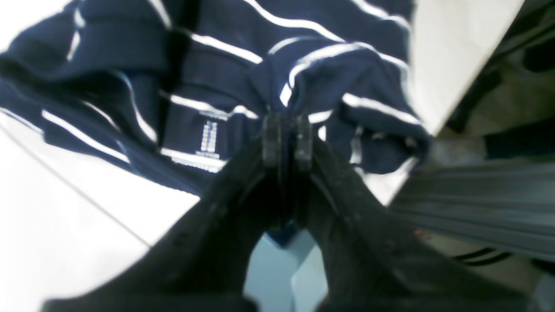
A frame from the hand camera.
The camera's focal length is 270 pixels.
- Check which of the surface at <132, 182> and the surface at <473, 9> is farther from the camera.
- the surface at <473, 9>
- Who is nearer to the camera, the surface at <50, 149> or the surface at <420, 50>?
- the surface at <50, 149>
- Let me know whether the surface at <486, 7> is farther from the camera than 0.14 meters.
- yep
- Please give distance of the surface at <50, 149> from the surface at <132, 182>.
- approx. 0.050 meters
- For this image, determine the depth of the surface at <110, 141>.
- approx. 0.155 meters
